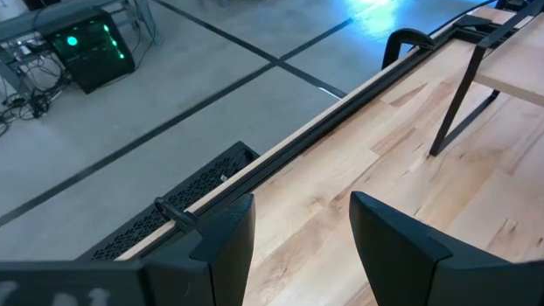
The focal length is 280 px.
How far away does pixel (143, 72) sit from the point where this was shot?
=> About 247.8 centimeters from the camera.
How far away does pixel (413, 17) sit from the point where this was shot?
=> About 261.1 centimeters from the camera.
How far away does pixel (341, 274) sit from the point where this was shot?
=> About 34.0 centimeters from the camera.
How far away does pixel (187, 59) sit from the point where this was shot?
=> About 253.3 centimeters from the camera.
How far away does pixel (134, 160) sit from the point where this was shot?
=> About 175.2 centimeters from the camera.
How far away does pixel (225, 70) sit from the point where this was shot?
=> About 233.2 centimeters from the camera.
